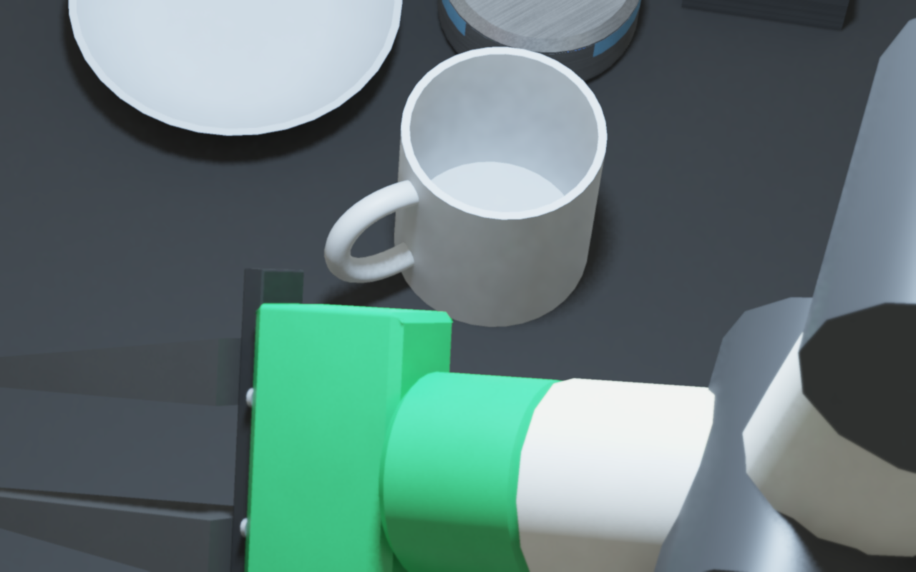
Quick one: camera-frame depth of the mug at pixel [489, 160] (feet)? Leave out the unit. 4.2
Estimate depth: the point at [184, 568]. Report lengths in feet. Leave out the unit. 2.7
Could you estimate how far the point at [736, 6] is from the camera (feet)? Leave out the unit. 4.4
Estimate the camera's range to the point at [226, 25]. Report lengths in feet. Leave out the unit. 4.3
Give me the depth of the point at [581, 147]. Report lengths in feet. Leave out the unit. 4.1
